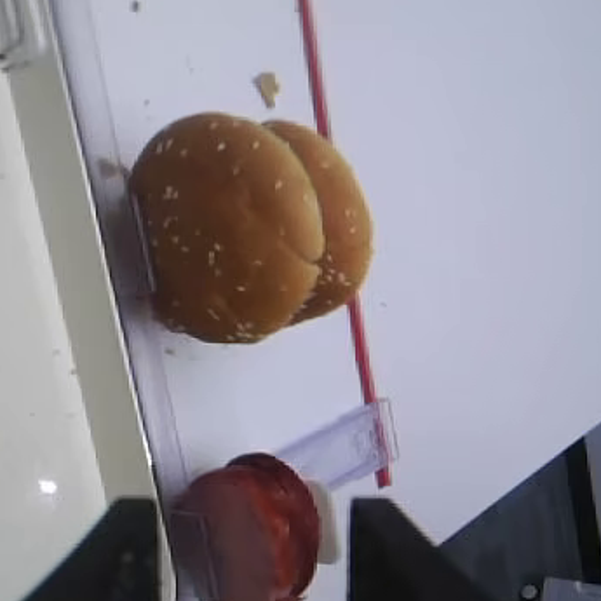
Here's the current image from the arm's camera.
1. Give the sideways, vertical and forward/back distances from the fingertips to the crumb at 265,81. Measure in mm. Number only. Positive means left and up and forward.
(-11, +44, +351)
